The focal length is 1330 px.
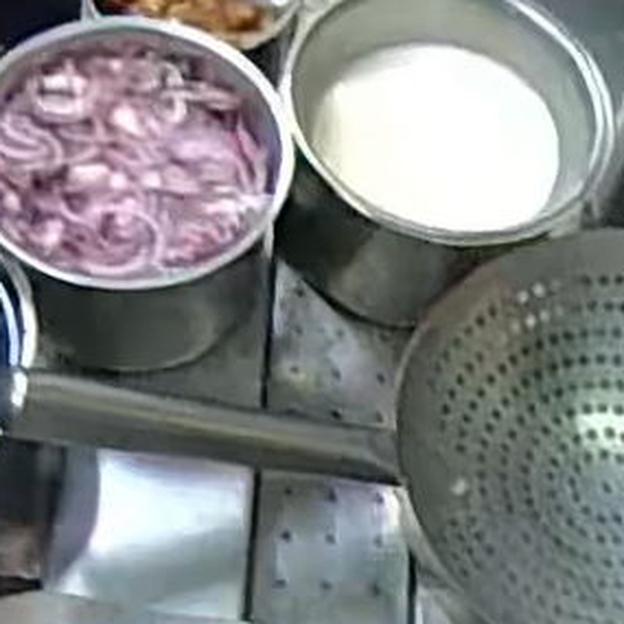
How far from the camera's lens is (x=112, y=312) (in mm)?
713

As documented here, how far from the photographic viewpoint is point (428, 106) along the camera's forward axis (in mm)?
792

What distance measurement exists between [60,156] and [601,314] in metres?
0.310

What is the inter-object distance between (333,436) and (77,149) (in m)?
0.198

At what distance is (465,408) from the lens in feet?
2.384

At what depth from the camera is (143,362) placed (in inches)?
28.21

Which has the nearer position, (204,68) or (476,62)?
(204,68)

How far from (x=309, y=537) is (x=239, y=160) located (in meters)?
0.207

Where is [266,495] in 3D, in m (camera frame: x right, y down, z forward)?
(-0.025, 0.101, 0.729)

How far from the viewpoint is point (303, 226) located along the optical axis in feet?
2.573

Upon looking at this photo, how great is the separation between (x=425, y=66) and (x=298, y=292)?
15.2 cm

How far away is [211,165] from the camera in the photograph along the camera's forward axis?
68.8 centimetres

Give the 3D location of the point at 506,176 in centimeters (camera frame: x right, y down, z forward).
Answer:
(11.3, -7.9, 79.0)

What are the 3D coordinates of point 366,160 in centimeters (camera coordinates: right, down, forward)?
(3.2, -8.8, 78.7)

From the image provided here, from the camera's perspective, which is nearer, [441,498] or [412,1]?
[441,498]

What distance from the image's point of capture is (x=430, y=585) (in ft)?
2.372

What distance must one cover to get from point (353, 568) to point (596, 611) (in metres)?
0.129

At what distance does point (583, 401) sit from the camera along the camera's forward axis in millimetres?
754

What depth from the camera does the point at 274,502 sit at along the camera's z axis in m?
0.731

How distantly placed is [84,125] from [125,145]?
24 millimetres

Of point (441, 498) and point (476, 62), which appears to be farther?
point (476, 62)
